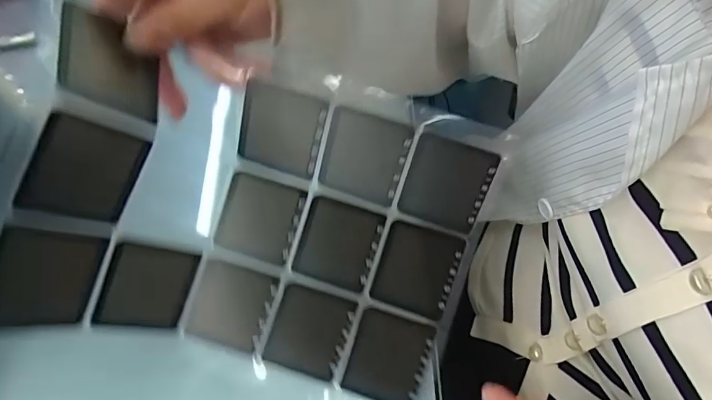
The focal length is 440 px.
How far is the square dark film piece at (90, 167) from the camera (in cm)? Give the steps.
Endpoints: (31, 157), (131, 190)
Actual size ~ 5.4 cm
Apparent size = sqrt((131 - 31)**2 + (190 - 157)**2) = 105 px
Depth = focal length * actual size / apparent size = 440 * 5.4 / 105 = 22.6 cm
